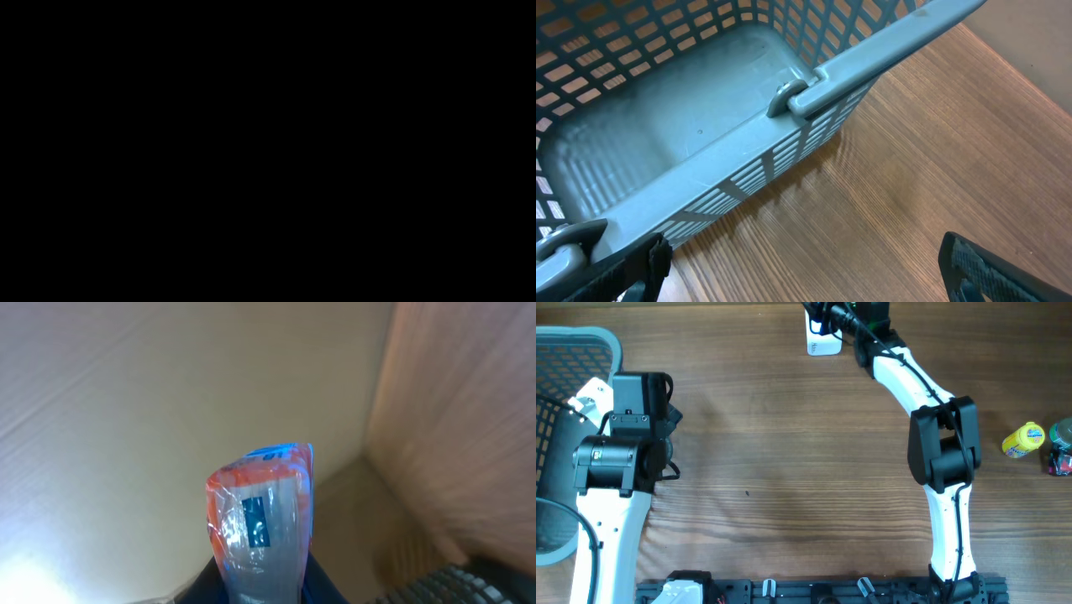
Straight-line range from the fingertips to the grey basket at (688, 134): 32cm.
